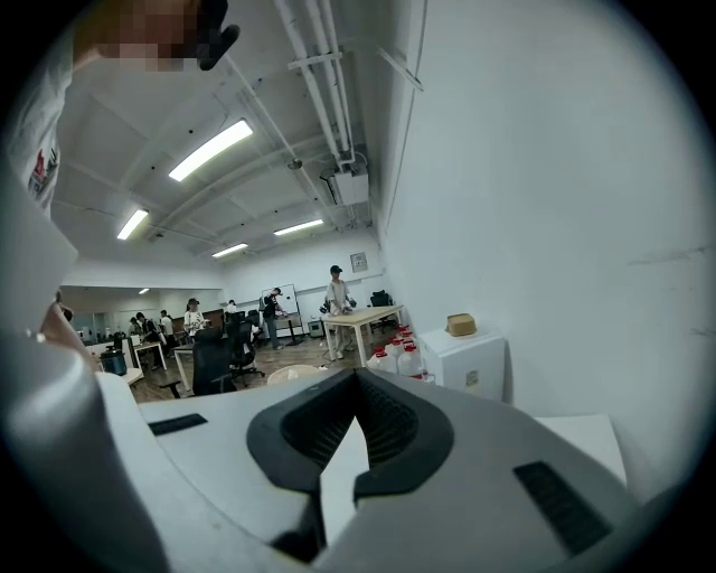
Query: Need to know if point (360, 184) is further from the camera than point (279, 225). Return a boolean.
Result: false
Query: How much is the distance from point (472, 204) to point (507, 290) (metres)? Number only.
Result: 0.38
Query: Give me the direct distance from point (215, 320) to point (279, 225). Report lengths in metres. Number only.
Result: 4.41
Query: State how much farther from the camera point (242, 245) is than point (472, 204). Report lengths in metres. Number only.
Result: 3.63
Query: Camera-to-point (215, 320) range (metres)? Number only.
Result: 5.26
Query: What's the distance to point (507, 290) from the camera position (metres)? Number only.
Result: 0.50
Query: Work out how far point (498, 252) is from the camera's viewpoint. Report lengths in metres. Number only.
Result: 0.52
